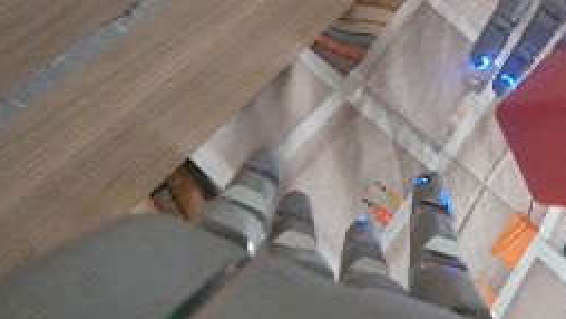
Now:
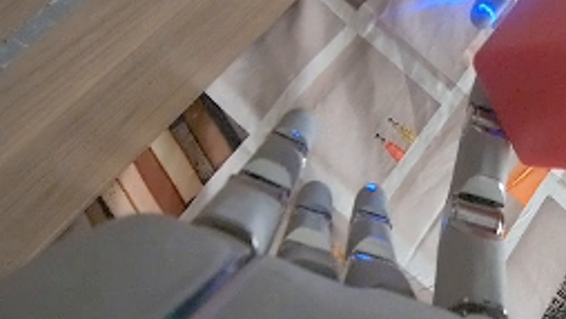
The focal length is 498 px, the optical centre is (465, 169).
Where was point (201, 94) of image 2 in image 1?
[185, 160]
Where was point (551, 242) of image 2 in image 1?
[541, 305]
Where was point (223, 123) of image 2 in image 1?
[207, 188]
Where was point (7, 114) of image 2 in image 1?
out of view
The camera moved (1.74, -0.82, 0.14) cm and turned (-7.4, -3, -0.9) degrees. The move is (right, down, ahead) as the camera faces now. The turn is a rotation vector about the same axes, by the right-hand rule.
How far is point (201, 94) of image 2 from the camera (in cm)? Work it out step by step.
Match in image 1: (185, 160)
Lens distortion: small, but non-square pixels can throw off triangulation
Estimated depth ≈ 54.4 cm
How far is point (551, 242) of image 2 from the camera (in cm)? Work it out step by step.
Match in image 1: (541, 305)
Lens distortion: small, but non-square pixels can throw off triangulation
Estimated depth ≈ 64.1 cm
